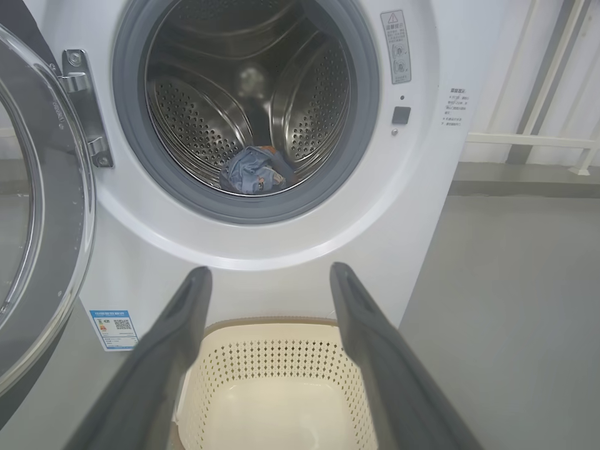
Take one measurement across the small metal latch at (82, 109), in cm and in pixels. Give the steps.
True size ≈ 13.4 cm
Edge pixels: (68, 50), (97, 166)
Size in the image = sqrt((97 - 68)^2 + (166 - 50)^2) = 120 px
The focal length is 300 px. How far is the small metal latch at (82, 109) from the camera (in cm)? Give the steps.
Distance = focal length * true size / size in the image = 300 * 13.4 / 120 = 33.5 cm
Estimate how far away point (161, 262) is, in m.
0.457
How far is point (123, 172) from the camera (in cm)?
39.9
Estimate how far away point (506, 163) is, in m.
1.378
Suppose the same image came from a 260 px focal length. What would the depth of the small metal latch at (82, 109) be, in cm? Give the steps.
Distance = focal length * true size / size in the image = 260 * 13.4 / 120 = 29.0 cm
